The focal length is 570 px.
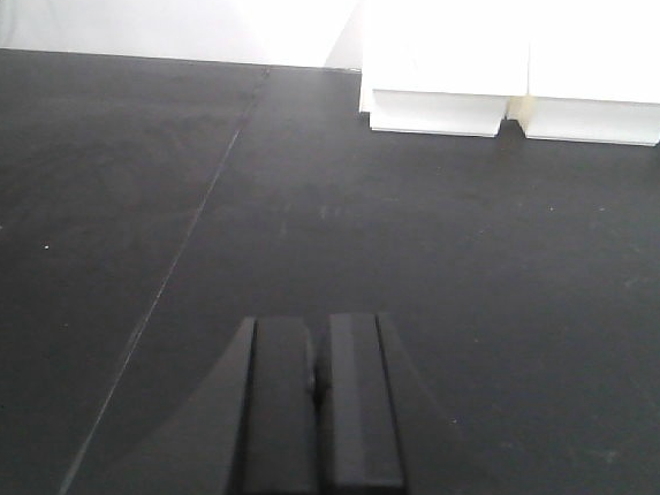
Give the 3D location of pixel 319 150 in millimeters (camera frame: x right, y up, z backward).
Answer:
(-9, 93, -539)

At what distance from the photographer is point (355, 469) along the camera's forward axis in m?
0.075

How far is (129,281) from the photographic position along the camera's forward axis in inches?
14.45

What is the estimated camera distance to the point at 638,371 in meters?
0.329

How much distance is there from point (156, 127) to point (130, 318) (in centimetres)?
28.5

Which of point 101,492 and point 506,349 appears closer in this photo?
point 101,492

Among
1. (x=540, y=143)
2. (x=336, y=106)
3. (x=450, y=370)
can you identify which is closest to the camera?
(x=450, y=370)

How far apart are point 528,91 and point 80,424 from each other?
1.515 feet

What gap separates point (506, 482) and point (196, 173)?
1.126 ft

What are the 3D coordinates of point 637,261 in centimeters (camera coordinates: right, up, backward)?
(21.7, -1.0, -41.4)

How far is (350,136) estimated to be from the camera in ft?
1.862

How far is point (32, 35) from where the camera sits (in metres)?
0.756

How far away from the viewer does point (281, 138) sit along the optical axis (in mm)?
557

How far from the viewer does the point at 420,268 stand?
0.393m

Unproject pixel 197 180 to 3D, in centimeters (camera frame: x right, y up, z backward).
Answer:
(-11.2, 5.7, -47.9)

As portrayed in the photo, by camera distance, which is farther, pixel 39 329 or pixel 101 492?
pixel 39 329

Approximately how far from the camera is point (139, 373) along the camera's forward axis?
30.5 centimetres

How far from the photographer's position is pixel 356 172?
503 millimetres

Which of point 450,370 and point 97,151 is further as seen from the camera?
point 97,151

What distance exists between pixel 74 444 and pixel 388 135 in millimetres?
408

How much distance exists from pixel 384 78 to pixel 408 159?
0.266 ft

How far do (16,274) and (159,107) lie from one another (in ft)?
0.976

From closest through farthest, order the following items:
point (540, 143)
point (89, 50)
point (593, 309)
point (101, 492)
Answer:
1. point (101, 492)
2. point (593, 309)
3. point (540, 143)
4. point (89, 50)
